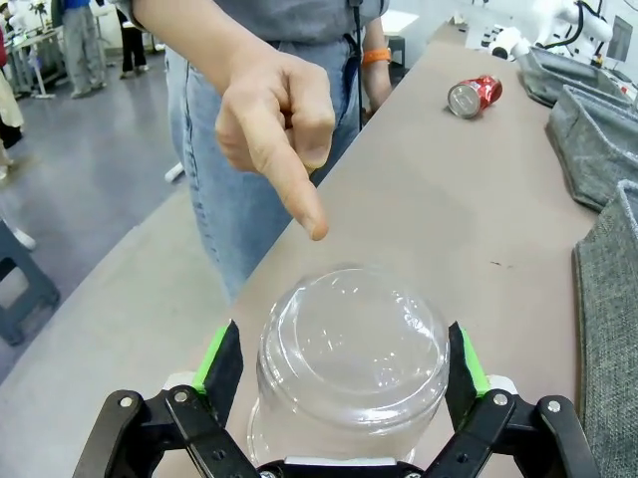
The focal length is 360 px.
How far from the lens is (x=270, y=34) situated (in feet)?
1.192

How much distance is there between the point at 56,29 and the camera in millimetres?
2349

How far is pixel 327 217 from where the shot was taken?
30.5 cm

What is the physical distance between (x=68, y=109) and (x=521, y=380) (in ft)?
12.376

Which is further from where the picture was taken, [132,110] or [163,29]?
[132,110]

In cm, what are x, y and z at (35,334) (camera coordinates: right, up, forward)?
(-112.5, -35.1, 105.7)

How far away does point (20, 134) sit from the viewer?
7.430 ft

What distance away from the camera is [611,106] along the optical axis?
1.499 feet

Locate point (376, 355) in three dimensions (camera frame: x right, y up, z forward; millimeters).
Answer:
(15, -32, 100)

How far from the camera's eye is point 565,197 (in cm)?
35.7

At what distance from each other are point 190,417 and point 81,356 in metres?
1.297

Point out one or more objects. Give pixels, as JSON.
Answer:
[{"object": "clear plastic cup", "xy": [349, 349]}]

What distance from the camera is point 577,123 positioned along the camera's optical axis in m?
0.380

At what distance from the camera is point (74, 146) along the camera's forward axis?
2102 millimetres

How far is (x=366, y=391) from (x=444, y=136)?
16.01 inches

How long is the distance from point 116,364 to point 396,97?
3.752ft

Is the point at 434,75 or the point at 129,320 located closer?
the point at 434,75
